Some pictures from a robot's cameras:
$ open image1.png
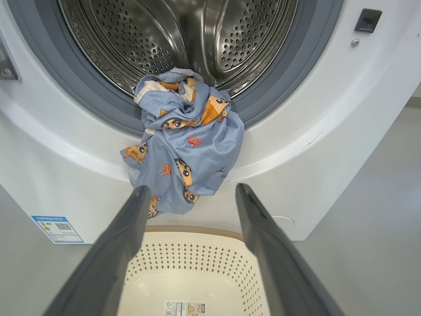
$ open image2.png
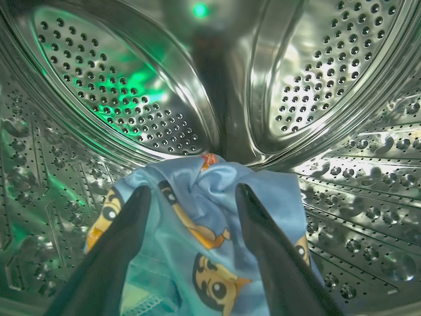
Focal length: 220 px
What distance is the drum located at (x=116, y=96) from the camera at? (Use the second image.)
approx. 32.1 centimetres

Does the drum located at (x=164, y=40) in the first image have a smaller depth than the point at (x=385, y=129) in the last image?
no

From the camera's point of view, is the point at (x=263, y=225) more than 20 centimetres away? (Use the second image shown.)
no

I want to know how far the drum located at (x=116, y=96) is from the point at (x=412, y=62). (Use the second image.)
approx. 38.8 centimetres

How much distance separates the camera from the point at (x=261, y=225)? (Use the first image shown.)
approx. 8.0 centimetres

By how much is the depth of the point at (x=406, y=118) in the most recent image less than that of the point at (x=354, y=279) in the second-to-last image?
22.4 centimetres

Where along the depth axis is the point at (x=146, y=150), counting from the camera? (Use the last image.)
approx. 37.4 centimetres

